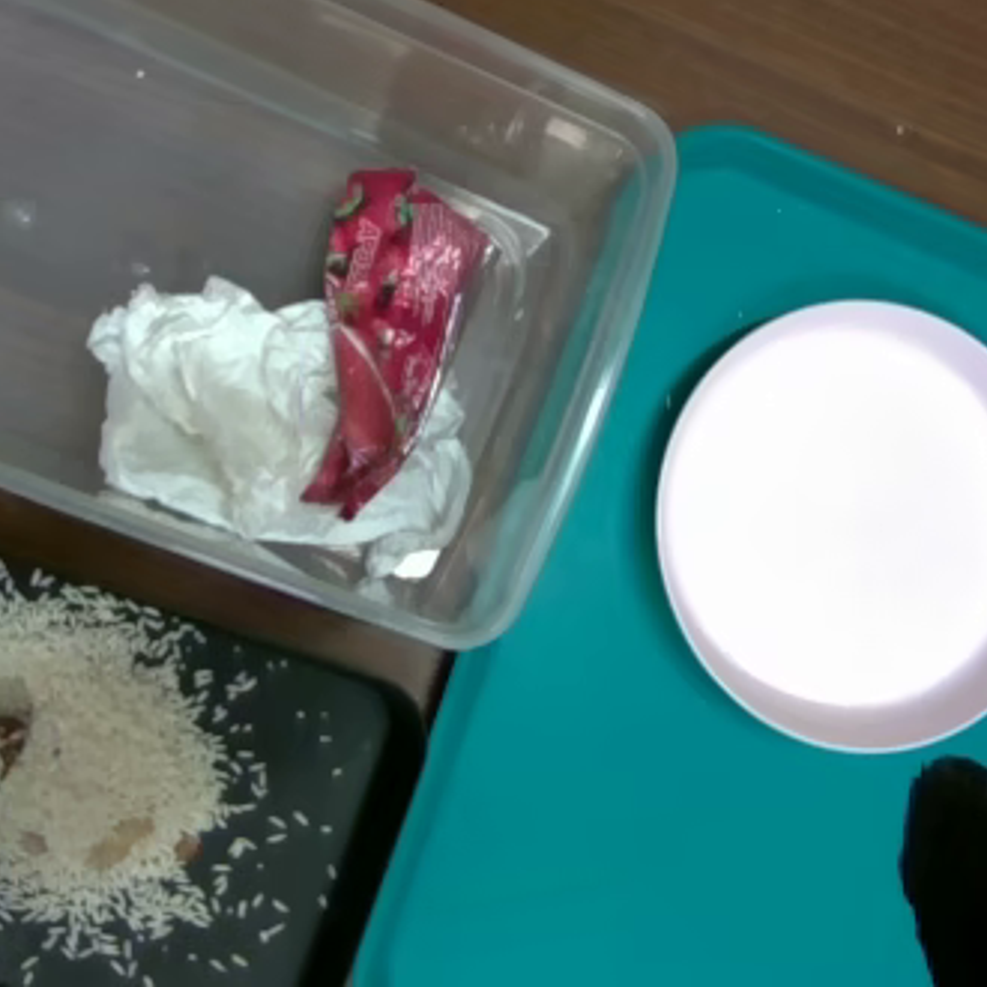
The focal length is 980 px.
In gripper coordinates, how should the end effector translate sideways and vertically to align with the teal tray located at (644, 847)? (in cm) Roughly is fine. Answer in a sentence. Aligning the claw with the teal tray located at (644, 847) in gripper coordinates takes 8 centimeters to the right and 25 centimeters down.
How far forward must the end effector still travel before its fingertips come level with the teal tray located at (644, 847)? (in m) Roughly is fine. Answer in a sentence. The gripper's remaining advance to be level with the teal tray located at (644, 847) is 0.22 meters.
